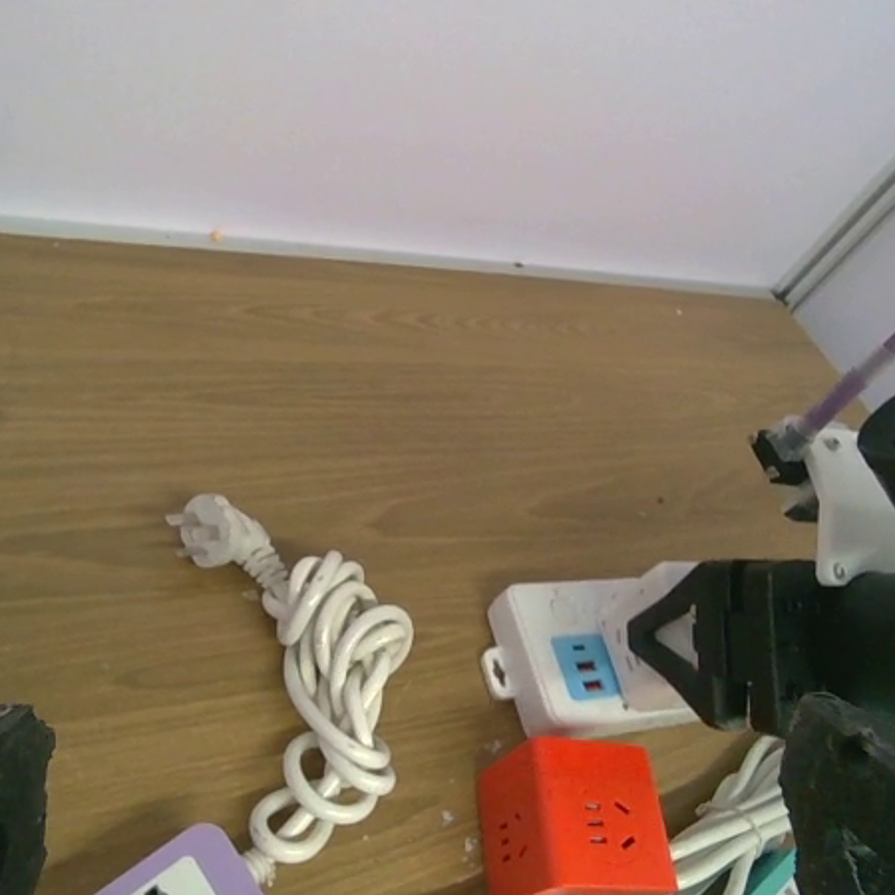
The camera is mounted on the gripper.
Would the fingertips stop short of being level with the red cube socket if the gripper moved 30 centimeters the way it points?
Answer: no
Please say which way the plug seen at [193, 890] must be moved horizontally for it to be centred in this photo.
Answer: right
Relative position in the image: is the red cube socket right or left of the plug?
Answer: right
